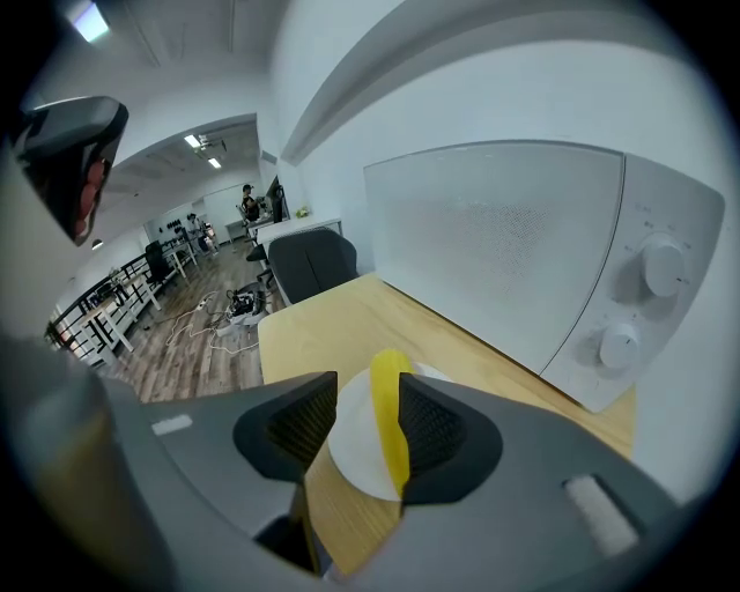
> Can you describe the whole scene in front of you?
My gripper is over a light wooden table, with a long yellow object between its jaws and a round white plate beneath it. A white microwave with two knobs stands on the table against a white wall. Behind it is a large room with a wood-look floor, desks, chairs, loose cables and a few people in the distance.
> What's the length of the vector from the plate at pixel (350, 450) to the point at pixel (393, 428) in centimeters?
5.3 cm.
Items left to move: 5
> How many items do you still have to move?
I still have 5 items to move.
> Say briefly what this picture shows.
It shows a gripper at a yellow object over a white plate, next to a white microwave in a big open workspace.
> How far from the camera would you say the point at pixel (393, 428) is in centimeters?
13.1 cm.
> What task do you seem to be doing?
I seem to be picking up a yellow object from a white plate or placing it there.
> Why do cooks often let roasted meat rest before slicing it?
Resting helps the meat keep more of its juices when it is cut.
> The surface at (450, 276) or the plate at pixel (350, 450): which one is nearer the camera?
The plate at pixel (350, 450).
